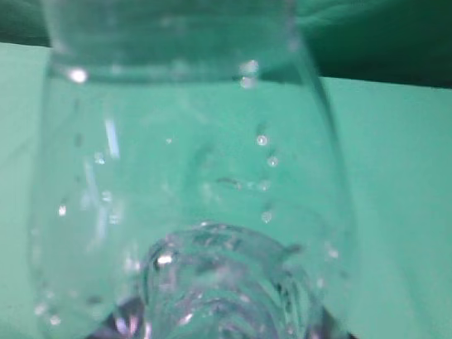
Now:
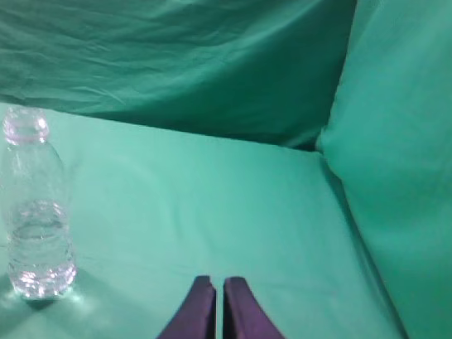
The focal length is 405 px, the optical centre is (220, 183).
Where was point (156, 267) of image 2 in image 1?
out of view
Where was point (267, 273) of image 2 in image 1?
out of view
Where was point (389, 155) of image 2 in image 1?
out of view
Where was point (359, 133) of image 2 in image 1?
out of view
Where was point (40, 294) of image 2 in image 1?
out of view
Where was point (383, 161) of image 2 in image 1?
out of view
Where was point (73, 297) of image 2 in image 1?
out of view
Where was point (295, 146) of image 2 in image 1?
out of view
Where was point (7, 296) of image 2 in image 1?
out of view
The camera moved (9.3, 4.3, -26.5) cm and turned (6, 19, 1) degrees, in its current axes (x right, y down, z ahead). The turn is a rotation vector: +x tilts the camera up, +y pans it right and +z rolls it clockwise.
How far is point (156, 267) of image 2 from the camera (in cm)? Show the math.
In image 1: out of view, so can't triangulate
Depth by eye ≈ 43.1 cm
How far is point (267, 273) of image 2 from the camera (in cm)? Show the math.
In image 1: out of view, so can't triangulate
Depth by eye ≈ 44.4 cm
